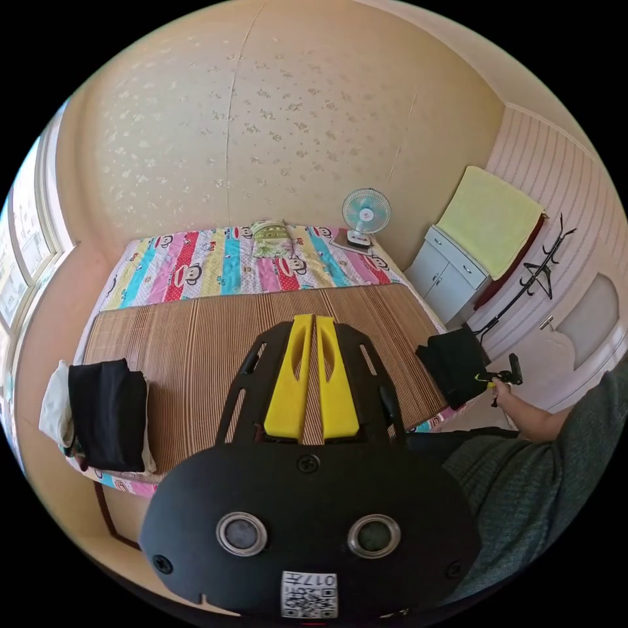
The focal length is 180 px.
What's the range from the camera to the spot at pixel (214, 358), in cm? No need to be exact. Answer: roughly 92 centimeters
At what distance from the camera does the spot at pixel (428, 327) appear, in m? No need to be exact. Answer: roughly 1.41 meters
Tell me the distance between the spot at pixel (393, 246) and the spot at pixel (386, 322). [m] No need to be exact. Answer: roughly 1.95 meters
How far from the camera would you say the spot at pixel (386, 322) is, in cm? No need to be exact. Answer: roughly 134 centimeters
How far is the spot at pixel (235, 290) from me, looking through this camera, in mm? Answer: roughly 1275 millimeters
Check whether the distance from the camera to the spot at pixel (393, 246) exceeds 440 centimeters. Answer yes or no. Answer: no
